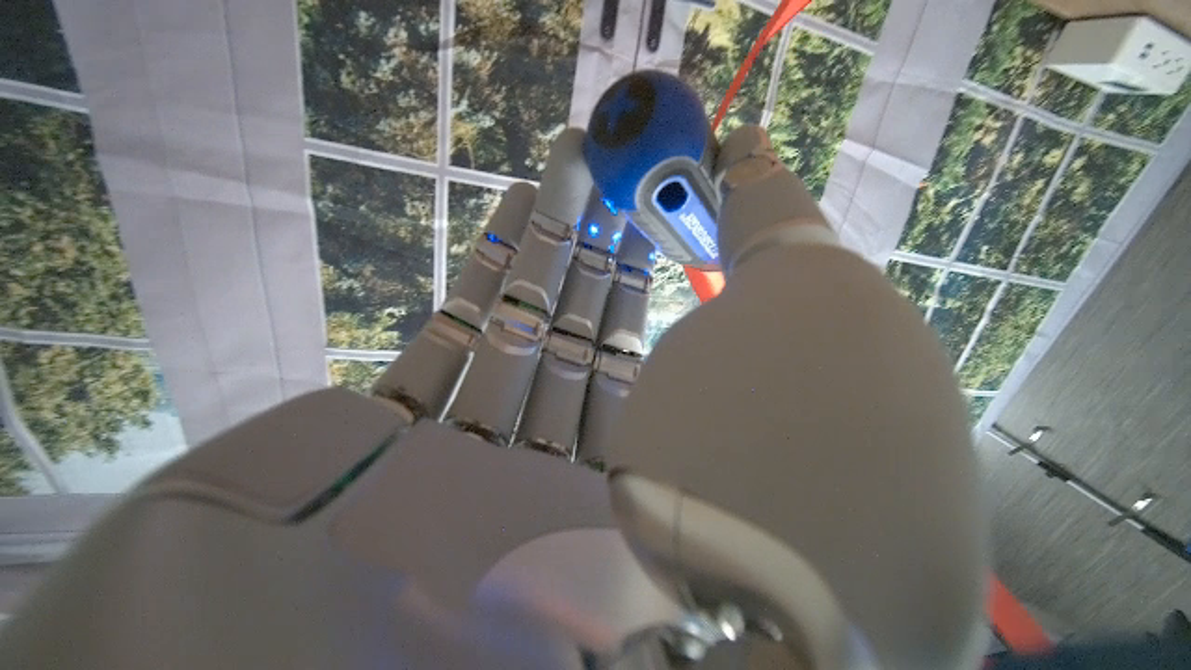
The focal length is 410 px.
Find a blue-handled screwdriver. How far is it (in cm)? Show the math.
Location: (655, 138)
Edge pixels: (588, 169), (706, 169)
Apparent size = 706 - 588 = 118 px
Actual size: about 3.0 cm
Depth = focal length * actual size / apparent size = 410 * 3.0 / 118 = 10.4 cm
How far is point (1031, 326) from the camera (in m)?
0.73
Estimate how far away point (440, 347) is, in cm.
10.0
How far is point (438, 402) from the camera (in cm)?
9.3
